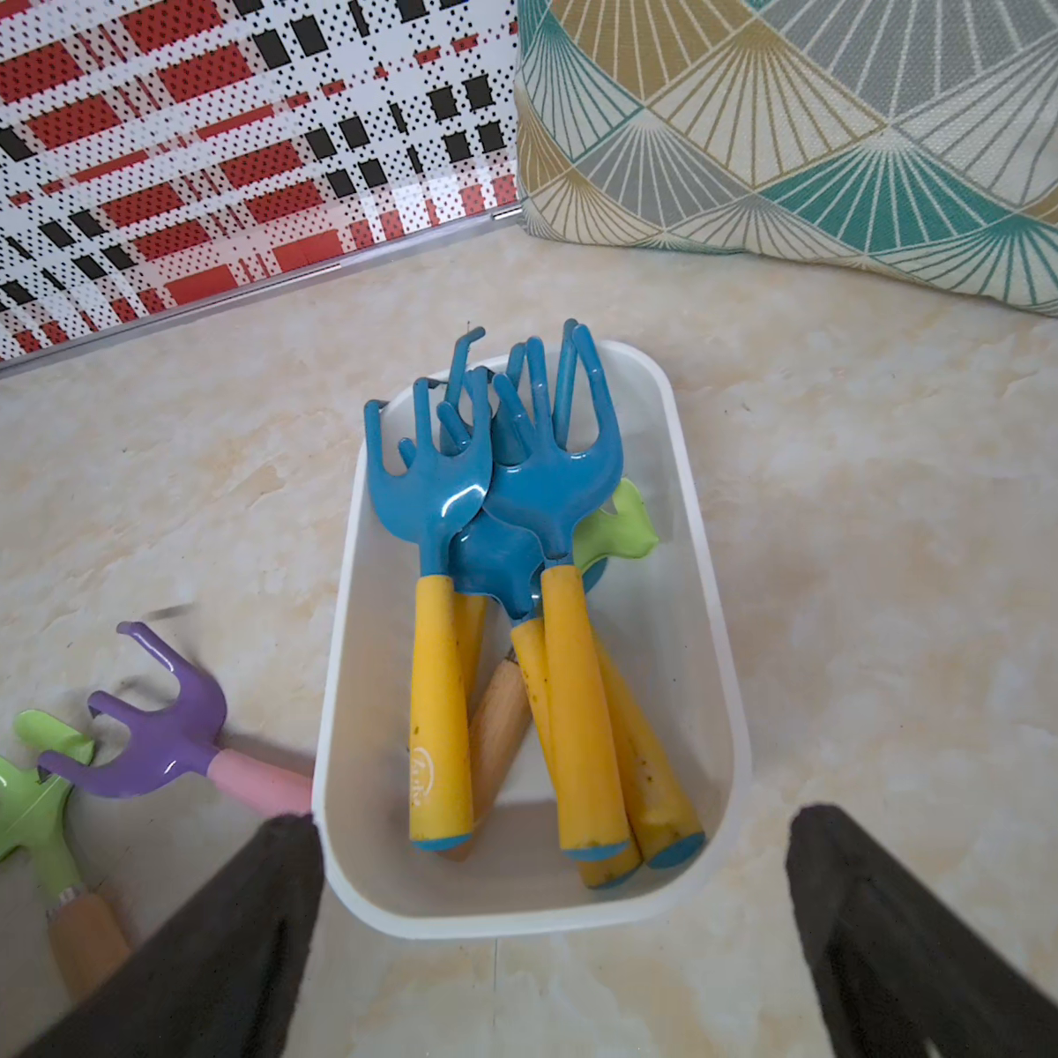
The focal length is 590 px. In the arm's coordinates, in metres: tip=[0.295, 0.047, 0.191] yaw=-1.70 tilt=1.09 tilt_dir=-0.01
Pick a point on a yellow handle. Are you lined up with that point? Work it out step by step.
Yellow handle: pixel (439, 758)
Where the gripper would land if lowered vertically: (629, 915)
Error right in the image ≈ -0.072 m
Error up in the image ≈ 0.050 m
Image right, in the arm's axes = (cos(yaw), sin(yaw)) = (cos(-1.70), sin(-1.70)) = (-0.129, -0.992)
Image up, in the arm's axes = (-sin(yaw), cos(yaw)) = (0.992, -0.129)
Move = error right · image right + error up · image up = -0.072 · (-0.129, -0.992) + 0.050 · (0.992, -0.129) = (0.059, 0.065) m
New position = tip + move = (0.295, 0.047) + (0.059, 0.065) = (0.354, 0.112) m
Length of the move = √(0.059² + 0.065²) = 0.088 m
Lined up (within 0.02 m)? 0.088 ≥ 0.02, so no
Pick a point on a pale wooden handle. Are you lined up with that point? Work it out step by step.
Pale wooden handle: pixel (93, 949)
Where the gripper would land if lowered vertically: (629, 915)
Error right in the image ≈ -0.245 m
Error up in the image ≈ -0.008 m
Image right, in the arm's axes = (cos(yaw), sin(yaw)) = (cos(-1.70), sin(-1.70)) = (-0.129, -0.992)
Image up, in the arm's axes = (-sin(yaw), cos(yaw)) = (0.992, -0.129)
Move = error right · image right + error up · image up = -0.245 · (-0.129, -0.992) + (-0.008) · (0.992, -0.129) = (0.024, 0.244) m
New position = tip + move = (0.295, 0.047) + (0.024, 0.244) = (0.319, 0.291) m
Length of the move = √(0.024² + 0.244²) = 0.245 m
Lined up (within 0.02 m)? 0.245 ≥ 0.02, so no
